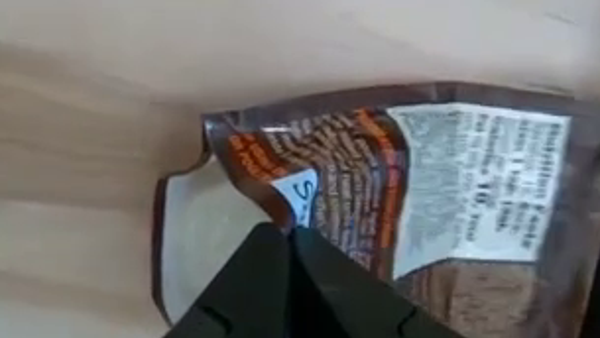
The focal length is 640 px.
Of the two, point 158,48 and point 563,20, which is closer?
point 158,48

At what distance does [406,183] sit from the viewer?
15.5cm

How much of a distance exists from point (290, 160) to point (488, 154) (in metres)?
0.056

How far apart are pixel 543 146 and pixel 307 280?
0.111m

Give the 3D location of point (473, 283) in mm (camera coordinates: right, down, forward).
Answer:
(45, 30, 176)

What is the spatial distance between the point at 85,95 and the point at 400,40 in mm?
74

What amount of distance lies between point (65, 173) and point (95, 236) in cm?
1.5

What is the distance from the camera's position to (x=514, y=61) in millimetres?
168

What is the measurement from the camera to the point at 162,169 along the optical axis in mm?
136

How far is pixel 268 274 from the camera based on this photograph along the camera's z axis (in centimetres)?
8.4

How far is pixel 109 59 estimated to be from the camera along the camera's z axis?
0.417 ft

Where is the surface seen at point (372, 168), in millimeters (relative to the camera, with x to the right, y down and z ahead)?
(16, 0, 150)

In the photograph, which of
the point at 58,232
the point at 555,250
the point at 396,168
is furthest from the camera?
the point at 555,250

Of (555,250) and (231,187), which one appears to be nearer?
(231,187)

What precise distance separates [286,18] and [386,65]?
2.8 cm

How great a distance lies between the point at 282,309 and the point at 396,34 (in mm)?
94

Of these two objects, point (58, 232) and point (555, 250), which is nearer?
point (58, 232)

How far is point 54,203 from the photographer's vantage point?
0.421 ft

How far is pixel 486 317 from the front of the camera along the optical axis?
0.590 feet

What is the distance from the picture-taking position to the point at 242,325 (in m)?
0.069

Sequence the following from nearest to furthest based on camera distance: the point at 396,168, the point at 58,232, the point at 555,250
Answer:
1. the point at 58,232
2. the point at 396,168
3. the point at 555,250

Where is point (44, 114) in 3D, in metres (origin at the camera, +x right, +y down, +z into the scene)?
(-0.052, -0.011, 0.124)

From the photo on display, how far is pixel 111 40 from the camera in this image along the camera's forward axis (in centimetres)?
12.6
